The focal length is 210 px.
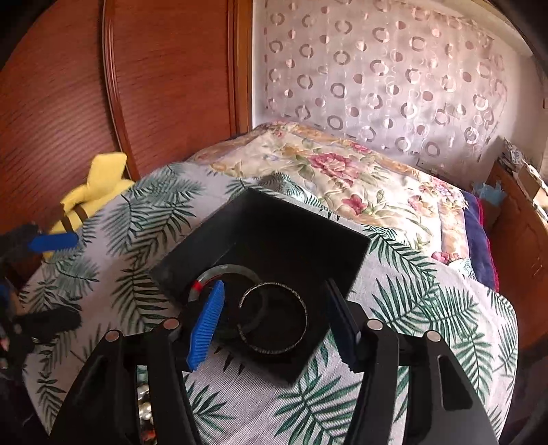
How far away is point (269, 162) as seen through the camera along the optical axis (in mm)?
934

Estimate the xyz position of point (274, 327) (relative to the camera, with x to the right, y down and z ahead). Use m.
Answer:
(0.001, 0.080, 0.163)

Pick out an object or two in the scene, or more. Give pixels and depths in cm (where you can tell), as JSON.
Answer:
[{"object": "black open box", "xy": [295, 240], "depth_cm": 20.1}, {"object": "dark open bangle", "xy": [274, 318]}, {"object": "wooden headboard", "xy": [154, 86], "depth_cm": 63.2}]

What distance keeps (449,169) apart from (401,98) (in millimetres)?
765

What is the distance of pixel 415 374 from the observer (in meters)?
0.050

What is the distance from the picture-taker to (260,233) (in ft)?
0.726

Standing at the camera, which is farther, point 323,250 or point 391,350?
point 323,250

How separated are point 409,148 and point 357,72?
0.814m

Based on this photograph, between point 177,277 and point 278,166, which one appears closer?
point 177,277

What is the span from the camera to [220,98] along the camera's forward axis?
1004mm

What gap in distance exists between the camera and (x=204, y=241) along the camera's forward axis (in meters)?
0.180

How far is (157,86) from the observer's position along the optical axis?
643 millimetres

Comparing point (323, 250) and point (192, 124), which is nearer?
point (323, 250)

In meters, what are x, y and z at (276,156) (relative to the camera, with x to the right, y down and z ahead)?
(0.015, -0.362, 0.983)

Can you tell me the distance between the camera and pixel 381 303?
0.587 feet

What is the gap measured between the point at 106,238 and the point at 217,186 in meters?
0.193

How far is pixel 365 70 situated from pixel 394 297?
6.235 feet

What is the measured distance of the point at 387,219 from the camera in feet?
2.272
